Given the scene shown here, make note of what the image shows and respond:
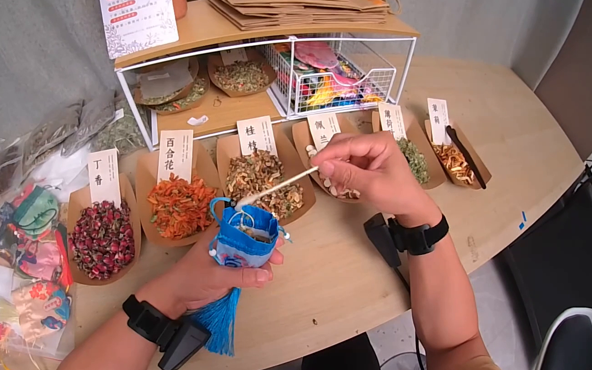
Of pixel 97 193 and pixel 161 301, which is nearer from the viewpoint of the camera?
pixel 161 301

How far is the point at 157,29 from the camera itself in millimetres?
300

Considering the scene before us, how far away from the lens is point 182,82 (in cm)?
41.6

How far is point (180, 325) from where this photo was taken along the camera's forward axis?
25.7cm

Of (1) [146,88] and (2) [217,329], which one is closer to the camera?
(2) [217,329]

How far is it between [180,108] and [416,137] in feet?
1.445

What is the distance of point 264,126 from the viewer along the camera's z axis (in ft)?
1.464

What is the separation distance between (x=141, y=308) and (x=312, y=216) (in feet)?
0.847

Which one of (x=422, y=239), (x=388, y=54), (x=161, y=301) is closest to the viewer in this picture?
(x=161, y=301)

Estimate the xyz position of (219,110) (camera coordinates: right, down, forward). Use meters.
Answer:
(-0.132, -0.136, 0.474)

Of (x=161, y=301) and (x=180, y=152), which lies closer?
(x=161, y=301)

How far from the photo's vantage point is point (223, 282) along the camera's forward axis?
26.1cm

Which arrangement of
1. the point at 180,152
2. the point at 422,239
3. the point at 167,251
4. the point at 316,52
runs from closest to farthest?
the point at 422,239
the point at 167,251
the point at 180,152
the point at 316,52

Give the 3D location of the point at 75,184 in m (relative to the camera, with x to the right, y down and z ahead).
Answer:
(-0.379, -0.010, 0.375)

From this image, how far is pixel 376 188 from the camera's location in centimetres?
26.6

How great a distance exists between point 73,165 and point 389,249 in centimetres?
53.2

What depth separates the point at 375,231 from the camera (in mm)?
333

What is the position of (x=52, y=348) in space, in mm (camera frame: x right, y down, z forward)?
(-321, 218, 218)

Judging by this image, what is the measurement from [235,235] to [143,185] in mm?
205

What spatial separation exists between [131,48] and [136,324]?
1.137 feet

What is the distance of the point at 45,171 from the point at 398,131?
0.685 meters

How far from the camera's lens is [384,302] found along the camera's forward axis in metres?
0.347

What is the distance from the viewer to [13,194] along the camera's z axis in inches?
13.15
